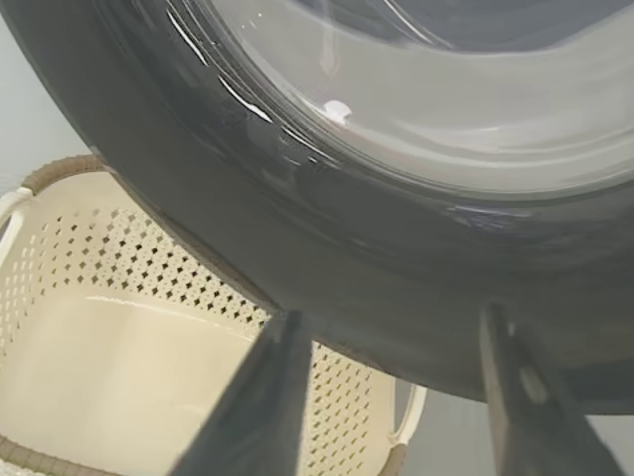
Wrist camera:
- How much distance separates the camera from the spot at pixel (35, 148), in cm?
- approx. 50.1 centimeters
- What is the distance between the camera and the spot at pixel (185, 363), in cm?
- approx. 56.5 centimeters
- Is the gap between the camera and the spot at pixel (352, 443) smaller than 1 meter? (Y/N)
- Y
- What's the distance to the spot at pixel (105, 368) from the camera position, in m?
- approx. 0.540 meters
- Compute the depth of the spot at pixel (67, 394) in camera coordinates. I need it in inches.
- approx. 20.3 inches
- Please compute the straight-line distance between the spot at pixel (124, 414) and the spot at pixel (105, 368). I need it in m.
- approx. 0.040 meters
